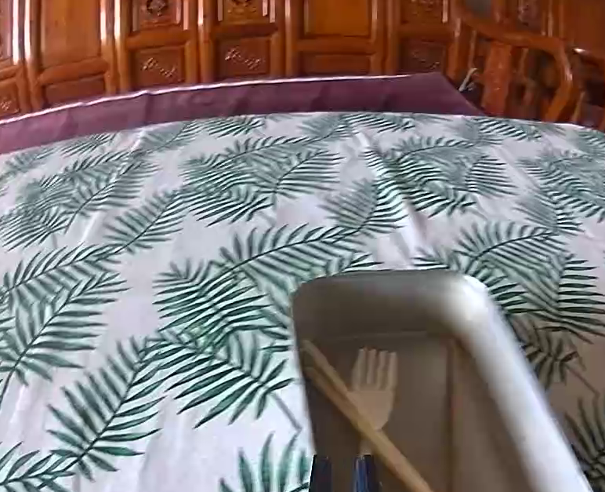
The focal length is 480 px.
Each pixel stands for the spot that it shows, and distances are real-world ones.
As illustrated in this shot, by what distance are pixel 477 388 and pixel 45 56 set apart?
1337 mm

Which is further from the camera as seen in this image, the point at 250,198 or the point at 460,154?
the point at 460,154

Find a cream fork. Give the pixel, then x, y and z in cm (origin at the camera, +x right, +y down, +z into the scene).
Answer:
[374,386], at (4.1, 8.0, 26.6)

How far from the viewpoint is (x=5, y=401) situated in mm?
270

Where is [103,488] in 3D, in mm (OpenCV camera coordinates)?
(-113, 126, 224)

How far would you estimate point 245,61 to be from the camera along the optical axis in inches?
47.95

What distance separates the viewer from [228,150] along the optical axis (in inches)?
22.23

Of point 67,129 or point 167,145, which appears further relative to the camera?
point 67,129

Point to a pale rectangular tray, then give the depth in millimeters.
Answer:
(534, 445), 215 millimeters

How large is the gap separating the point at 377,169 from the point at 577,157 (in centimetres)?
33.4

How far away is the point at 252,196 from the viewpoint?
1.554 ft

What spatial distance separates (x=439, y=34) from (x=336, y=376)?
1.219 metres

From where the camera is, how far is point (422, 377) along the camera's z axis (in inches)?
11.30

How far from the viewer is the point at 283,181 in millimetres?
499

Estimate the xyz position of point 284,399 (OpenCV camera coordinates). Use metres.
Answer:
(-0.012, 0.090, 0.277)

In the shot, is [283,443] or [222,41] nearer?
[283,443]

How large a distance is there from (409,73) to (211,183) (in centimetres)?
96.0

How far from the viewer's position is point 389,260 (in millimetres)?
390

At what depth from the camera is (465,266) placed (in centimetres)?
38.6
